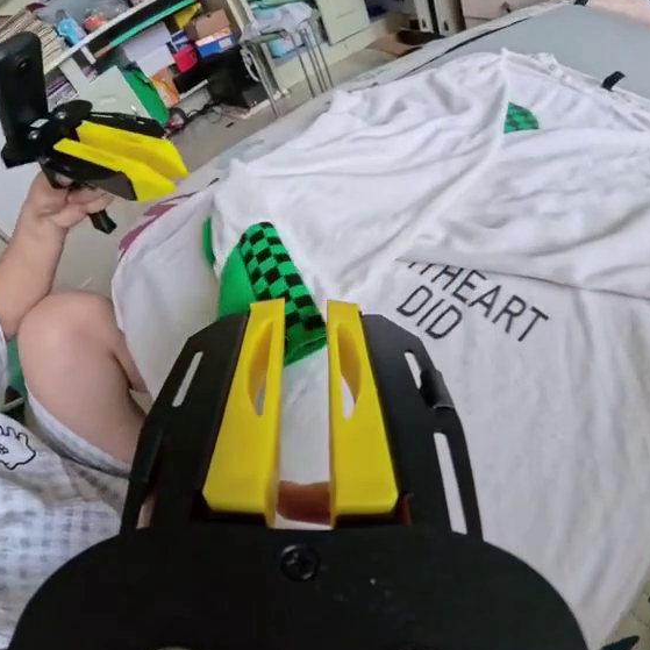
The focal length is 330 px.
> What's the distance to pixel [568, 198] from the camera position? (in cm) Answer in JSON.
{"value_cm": 22.7}
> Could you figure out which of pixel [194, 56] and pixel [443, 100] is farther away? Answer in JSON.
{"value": "pixel [194, 56]"}
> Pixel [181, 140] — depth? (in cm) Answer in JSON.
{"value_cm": 195.5}
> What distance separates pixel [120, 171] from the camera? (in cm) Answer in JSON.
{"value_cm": 17.7}
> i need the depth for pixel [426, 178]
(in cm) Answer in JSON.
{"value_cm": 27.8}
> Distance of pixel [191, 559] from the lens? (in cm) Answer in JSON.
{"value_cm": 4.4}
